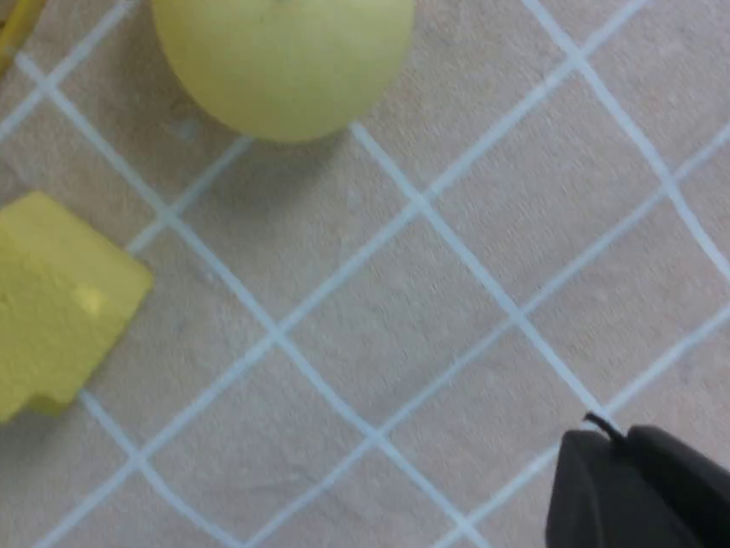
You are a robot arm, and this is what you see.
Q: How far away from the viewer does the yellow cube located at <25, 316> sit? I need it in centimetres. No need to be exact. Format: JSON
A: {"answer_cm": 16}
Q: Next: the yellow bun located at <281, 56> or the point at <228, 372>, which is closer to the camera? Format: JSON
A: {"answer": "yellow bun located at <281, 56>"}
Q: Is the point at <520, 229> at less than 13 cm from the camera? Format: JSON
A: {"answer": false}
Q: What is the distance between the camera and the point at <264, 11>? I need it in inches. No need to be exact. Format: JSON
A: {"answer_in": 6}
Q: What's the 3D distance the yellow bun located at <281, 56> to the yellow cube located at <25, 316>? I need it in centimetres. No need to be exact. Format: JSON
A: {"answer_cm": 8}
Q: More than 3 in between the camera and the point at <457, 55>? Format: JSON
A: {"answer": true}
